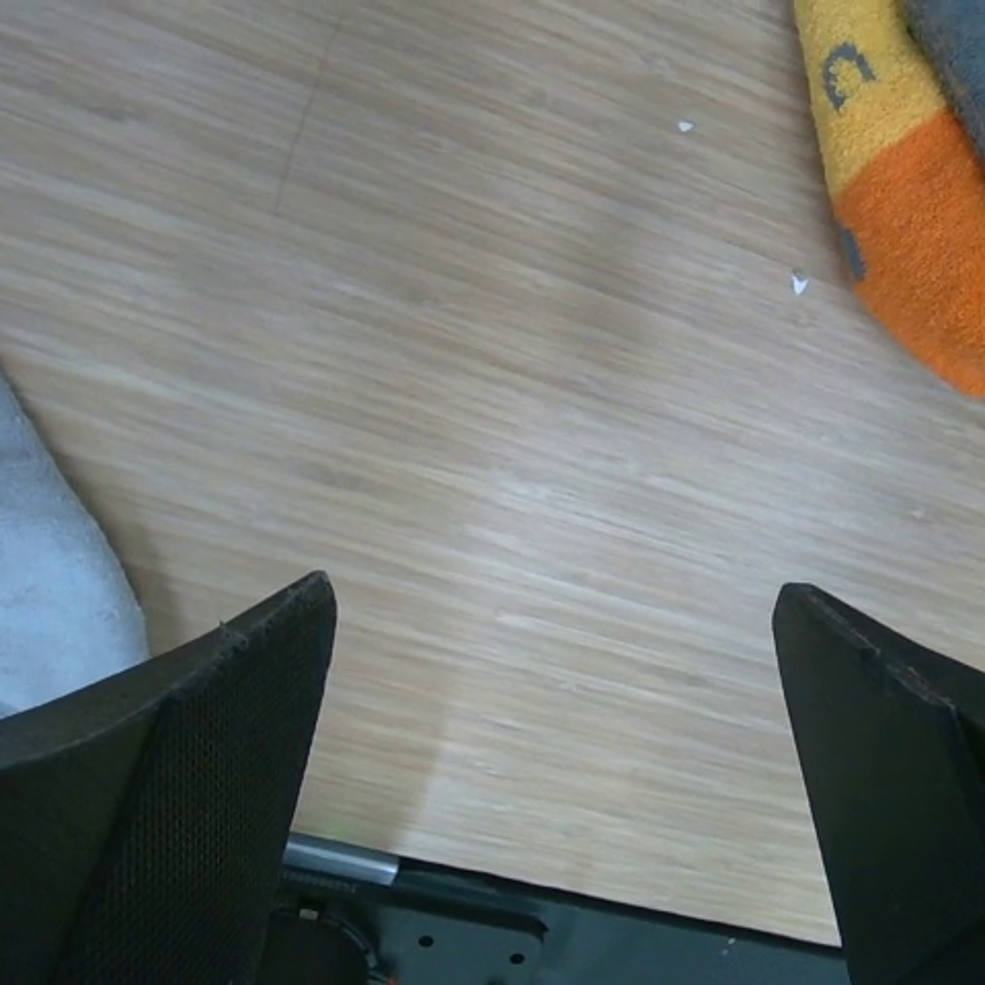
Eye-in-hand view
Robot, is the light-grey towel at 5,557 under 11 centimetres from your finger tips?
A) Yes B) No
Answer: B
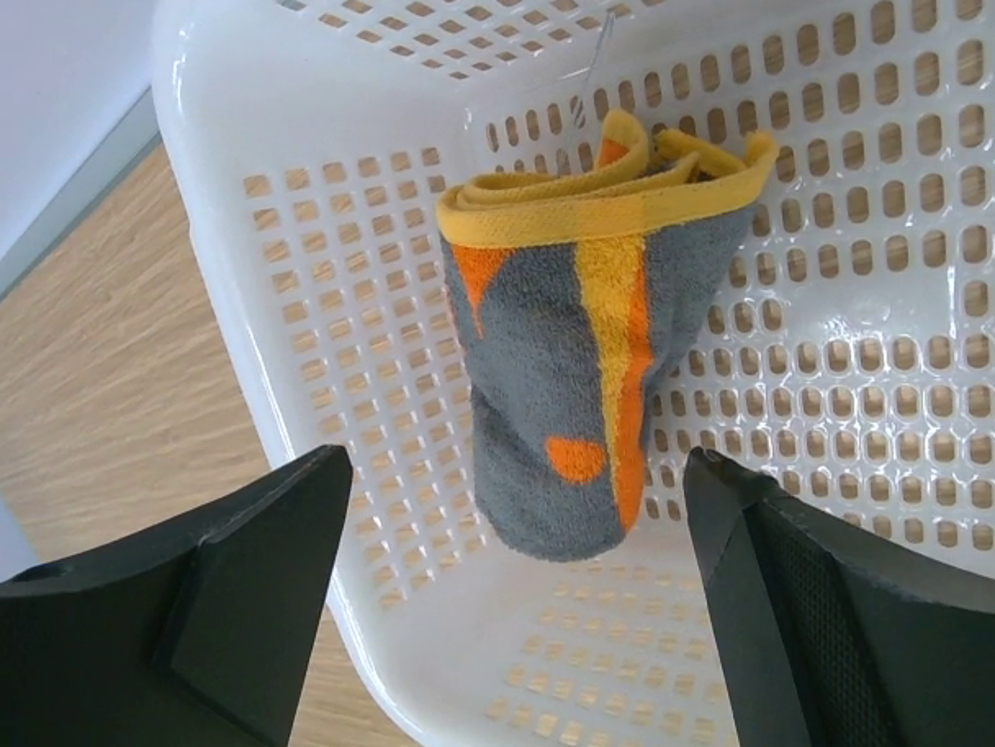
Robot, is the white perforated basket at 313,300 under 20 centimetres from your finger tips?
A) Yes B) No
Answer: A
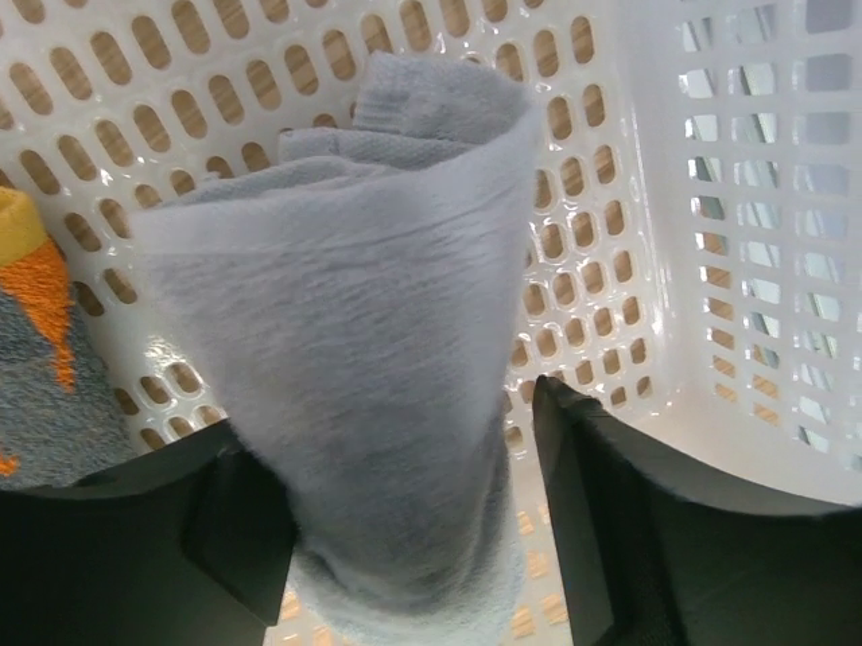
Robot, is the light-grey towel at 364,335 under 3 centimetres from your finger tips?
A) Yes B) No
Answer: B
